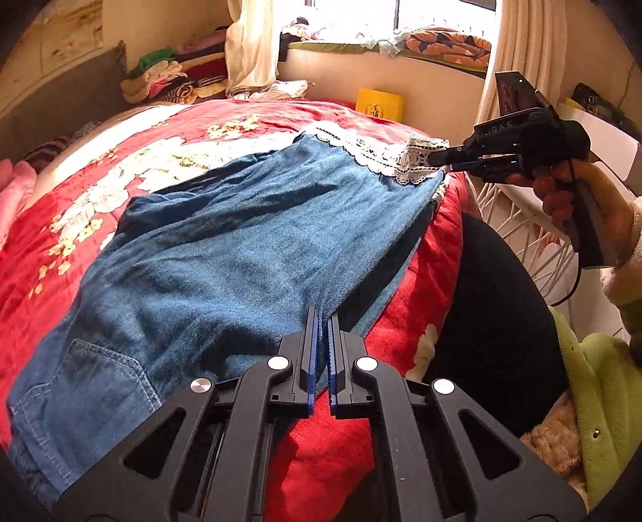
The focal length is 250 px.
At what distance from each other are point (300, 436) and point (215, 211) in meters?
0.165

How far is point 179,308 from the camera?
0.121 metres

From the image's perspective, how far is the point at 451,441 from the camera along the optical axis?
0.042m

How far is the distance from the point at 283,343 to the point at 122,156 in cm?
54.5

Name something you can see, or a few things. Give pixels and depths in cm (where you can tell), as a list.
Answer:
- white wire chair (530, 245)
- yellow box (379, 105): 125.3 cm
- black cushion (494, 313): 18.9 cm
- red floral blanket (80, 193)

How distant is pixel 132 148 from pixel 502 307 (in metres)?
0.684

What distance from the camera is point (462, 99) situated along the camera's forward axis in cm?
107.5

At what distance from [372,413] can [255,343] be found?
7.5cm

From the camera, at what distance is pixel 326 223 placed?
195mm

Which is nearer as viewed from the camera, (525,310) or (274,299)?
(274,299)

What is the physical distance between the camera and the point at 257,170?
0.226m

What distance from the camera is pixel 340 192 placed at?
0.226 meters

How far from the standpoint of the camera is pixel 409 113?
4.335 ft

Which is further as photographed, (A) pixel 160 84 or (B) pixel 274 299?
(A) pixel 160 84

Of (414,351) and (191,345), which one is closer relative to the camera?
(191,345)

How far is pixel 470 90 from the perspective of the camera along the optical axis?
3.320ft

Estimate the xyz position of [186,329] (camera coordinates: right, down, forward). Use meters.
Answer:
(-0.072, 0.040, 0.115)

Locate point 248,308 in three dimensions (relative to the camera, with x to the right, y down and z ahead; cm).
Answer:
(-4.1, 3.0, 13.7)
